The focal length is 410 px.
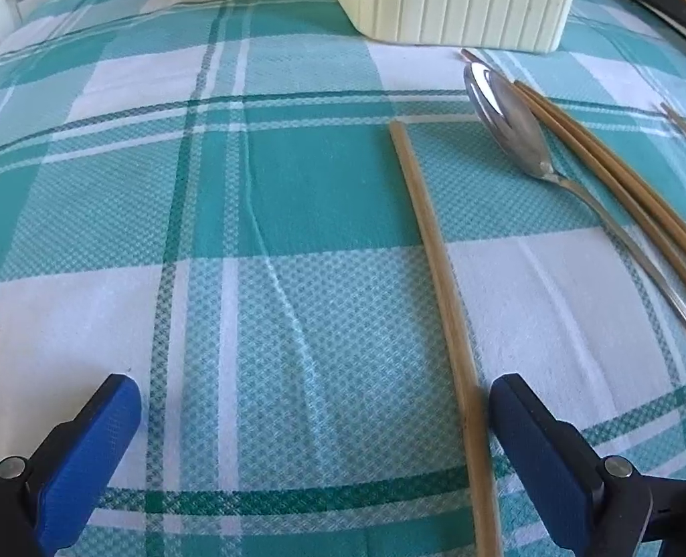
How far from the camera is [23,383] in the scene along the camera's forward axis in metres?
0.10

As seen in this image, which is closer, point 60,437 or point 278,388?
point 60,437

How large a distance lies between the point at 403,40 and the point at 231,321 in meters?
0.20

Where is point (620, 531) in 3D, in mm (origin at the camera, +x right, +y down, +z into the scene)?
(48, 43, 49)

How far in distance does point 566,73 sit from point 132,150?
0.907 ft

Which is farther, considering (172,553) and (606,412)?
(606,412)

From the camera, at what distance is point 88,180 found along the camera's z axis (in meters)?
0.15

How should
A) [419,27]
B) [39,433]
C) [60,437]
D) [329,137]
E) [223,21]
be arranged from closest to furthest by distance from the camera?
[60,437] < [39,433] < [329,137] < [419,27] < [223,21]

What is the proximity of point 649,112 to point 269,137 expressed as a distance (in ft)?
0.88

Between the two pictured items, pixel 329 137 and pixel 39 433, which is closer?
pixel 39 433

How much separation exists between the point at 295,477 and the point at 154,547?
0.145 feet

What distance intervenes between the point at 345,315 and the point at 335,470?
47 millimetres

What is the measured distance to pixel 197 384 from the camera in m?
0.11

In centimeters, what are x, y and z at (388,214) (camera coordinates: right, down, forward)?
(1.7, -2.3, 15.0)

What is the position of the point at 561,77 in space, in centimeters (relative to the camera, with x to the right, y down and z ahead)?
(15.1, -13.3, 22.7)

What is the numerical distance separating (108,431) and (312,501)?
0.179ft

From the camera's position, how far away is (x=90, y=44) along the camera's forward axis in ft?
0.77

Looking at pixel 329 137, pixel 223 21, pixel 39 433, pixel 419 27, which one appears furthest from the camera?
pixel 223 21

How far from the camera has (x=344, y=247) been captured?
140mm

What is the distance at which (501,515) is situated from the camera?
0.310 feet

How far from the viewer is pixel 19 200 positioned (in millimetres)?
147

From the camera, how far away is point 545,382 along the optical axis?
11.6cm

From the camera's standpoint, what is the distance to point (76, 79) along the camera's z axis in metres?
0.20
